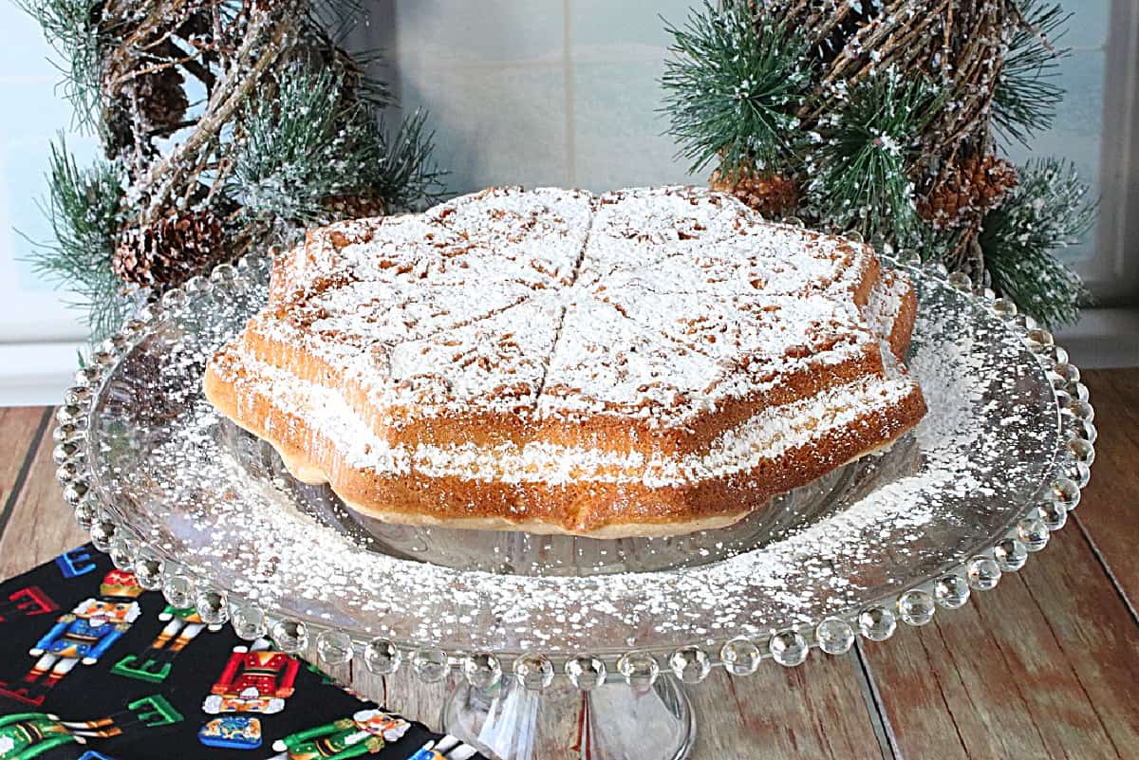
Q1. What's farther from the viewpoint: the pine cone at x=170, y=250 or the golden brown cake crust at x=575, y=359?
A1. the pine cone

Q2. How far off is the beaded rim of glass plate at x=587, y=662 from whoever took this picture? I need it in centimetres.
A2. 59.1 cm

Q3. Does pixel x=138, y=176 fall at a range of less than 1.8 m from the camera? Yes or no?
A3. yes

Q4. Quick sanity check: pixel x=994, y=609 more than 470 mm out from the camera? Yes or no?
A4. yes

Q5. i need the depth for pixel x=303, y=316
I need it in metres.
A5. 0.693 m

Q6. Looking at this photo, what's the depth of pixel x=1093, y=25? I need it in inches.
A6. 37.9 in

